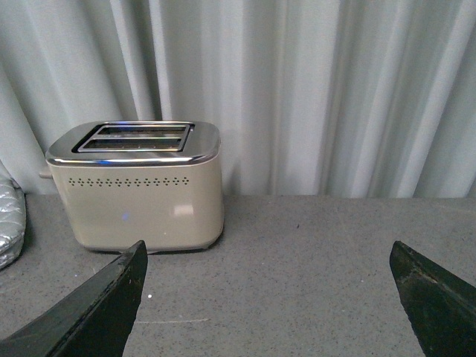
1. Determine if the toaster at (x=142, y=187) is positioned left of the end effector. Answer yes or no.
yes
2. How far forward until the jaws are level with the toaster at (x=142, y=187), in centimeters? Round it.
It's 28 centimeters.
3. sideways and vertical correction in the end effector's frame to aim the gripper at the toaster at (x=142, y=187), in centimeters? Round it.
Move the gripper 14 centimeters to the left and 14 centimeters down.
